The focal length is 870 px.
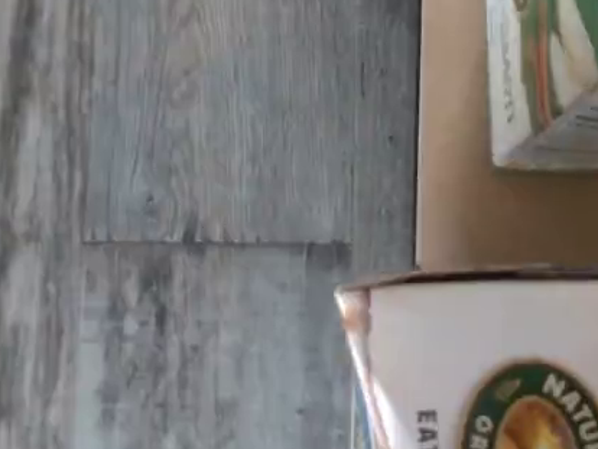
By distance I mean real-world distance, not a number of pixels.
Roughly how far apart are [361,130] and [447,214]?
101 millimetres

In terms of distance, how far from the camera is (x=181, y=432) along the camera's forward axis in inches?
16.89

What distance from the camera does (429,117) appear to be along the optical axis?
1.165 feet

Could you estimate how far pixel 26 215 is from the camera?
1.462 feet

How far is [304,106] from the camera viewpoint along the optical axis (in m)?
0.440

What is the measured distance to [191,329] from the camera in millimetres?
433

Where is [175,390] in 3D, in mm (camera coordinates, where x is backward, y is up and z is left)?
(-431, -80, 59)

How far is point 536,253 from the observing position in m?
0.346

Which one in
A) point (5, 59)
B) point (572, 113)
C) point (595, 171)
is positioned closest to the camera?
point (572, 113)

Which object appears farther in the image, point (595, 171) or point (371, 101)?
point (371, 101)

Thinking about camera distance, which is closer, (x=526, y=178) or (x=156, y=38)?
(x=526, y=178)

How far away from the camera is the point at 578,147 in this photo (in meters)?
0.287

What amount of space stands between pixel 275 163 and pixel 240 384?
11.0 cm

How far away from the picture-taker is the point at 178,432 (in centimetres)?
42.9

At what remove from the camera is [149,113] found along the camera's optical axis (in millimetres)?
445

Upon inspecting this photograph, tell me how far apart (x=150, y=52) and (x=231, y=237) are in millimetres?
104

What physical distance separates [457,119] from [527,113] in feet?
0.258

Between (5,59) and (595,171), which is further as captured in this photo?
(5,59)

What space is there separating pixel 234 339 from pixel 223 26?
15.8cm

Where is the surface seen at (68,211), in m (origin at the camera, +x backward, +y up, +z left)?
(-0.444, 0.007, 0.114)

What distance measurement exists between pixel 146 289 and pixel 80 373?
1.98 inches

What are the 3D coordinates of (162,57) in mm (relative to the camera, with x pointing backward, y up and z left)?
(-448, 85, 69)

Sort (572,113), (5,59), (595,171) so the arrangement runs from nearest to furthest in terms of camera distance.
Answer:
1. (572,113)
2. (595,171)
3. (5,59)
